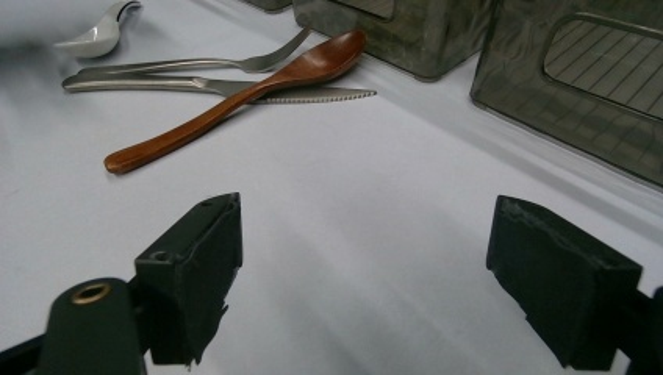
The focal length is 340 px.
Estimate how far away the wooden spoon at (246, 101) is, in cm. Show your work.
Real size ≈ 17.7 cm
Edge pixels: (109, 170), (365, 42)
Apparent size = √((365 − 109)² + (170 − 42)²) = 286 px
Depth = focal length × real size ÷ apparent size = 340 × 17.7 ÷ 286 = 21.0 cm
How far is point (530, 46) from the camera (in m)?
0.164
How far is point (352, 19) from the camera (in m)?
0.242
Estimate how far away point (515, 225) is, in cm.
8.6
